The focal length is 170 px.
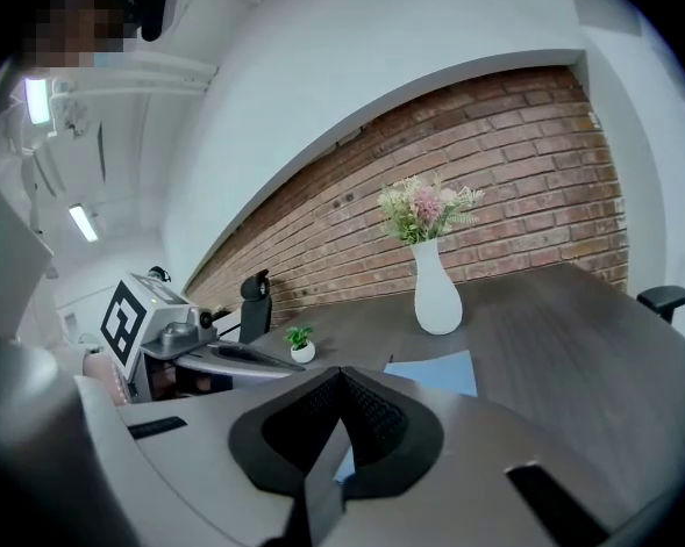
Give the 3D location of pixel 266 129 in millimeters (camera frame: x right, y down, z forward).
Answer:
(-364, -695, 676)

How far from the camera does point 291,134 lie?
61.9cm

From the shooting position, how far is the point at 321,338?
1.748ft

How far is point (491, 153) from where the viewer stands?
1.331 feet

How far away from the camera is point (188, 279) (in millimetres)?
2018

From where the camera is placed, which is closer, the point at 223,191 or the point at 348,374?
the point at 348,374

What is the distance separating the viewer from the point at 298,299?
1041 millimetres

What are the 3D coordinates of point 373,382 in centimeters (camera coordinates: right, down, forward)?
(1.6, 5.6, 8.0)

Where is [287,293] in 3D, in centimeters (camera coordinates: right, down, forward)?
(-34.5, 12.4, 108.0)

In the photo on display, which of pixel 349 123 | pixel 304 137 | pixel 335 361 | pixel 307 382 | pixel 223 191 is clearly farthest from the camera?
pixel 223 191

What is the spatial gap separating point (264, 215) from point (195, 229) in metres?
1.022

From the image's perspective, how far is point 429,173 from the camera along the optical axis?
0.531 metres

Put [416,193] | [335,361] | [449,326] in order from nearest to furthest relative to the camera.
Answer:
[416,193] → [449,326] → [335,361]

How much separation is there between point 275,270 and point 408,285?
0.812 meters

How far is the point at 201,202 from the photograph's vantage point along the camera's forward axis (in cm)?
120.8

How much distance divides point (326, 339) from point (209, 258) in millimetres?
1843

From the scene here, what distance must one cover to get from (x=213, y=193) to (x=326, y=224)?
3.195 ft

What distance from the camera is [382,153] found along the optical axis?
59.3 cm

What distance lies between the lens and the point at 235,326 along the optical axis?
1210 millimetres

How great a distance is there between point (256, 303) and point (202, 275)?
65.67 inches

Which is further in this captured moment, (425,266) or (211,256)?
(211,256)

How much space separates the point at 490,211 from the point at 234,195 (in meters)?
1.258

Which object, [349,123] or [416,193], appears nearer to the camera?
[416,193]
